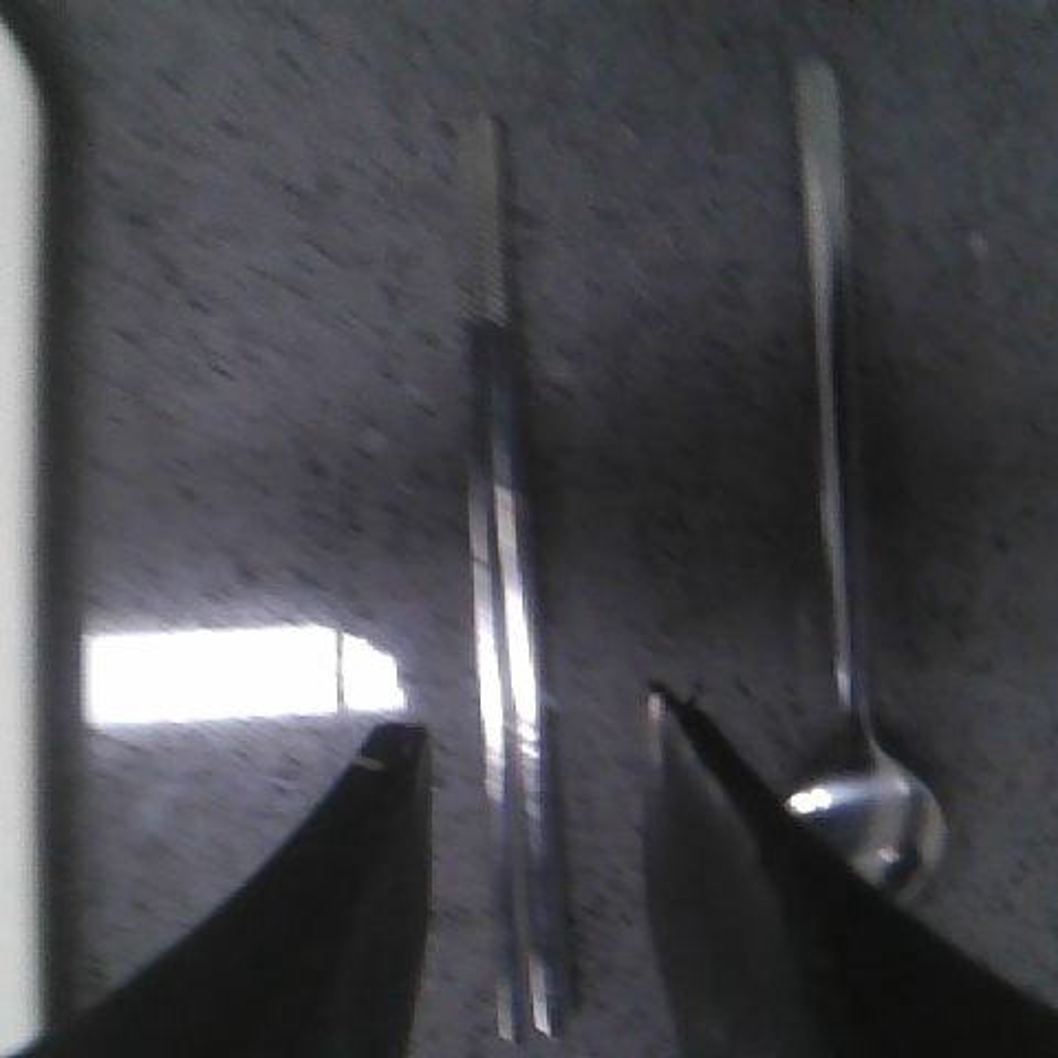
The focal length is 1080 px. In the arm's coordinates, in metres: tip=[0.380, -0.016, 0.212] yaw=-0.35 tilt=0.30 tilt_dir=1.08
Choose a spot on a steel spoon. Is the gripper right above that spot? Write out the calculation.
Steel spoon: pixel (843, 508)
Where the gripper would land: (524, 635)
Gap right in the picture ≈ 0.063 m
Gap up in the picture ≈ 0.023 m
Picture right, in the arm's axes = (cos(yaw), sin(yaw)) = (cos(-0.35), sin(-0.35)) = (0.939, -0.343)
Picture up, in the arm's axes = (-sin(yaw), cos(yaw)) = (0.343, 0.939)
Move = gap right × picture right + gap up × picture up = 0.063 × (0.939, -0.343) + 0.023 × (0.343, 0.939) = (0.067, 0.000) m
New position = tip + move = (0.380, -0.016) + (0.067, 0.000) = (0.447, -0.016) m
Distance to move = √(0.067² + 0.000²) = 0.067 m
Lined up (within 0.02 m)? 0.067 ≥ 0.02, so no
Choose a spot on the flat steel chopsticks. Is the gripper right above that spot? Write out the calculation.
Flat steel chopsticks: pixel (503, 664)
Where the gripper would land: (524, 635)
Gap right in the picture ≈ -0.004 m
Gap up in the picture ≈ -0.006 m
Picture right, in the arm's axes = (cos(yaw), sin(yaw)) = (cos(-0.35), sin(-0.35)) = (0.939, -0.343)
Picture up, in the arm's axes = (-sin(yaw), cos(yaw)) = (0.343, 0.939)
Move = gap right × picture right + gap up × picture up = -0.004 × (0.939, -0.343) + (-0.006) × (0.343, 0.939) = (-0.006, -0.004) m
New position = tip + move = (0.380, -0.016) + (-0.006, -0.004) = (0.374, -0.020) m
Distance to move = √((-0.006)² + (-0.004)²) = 0.007 m
Lined up (within 0.02 m)? 0.007 < 0.02, so yes
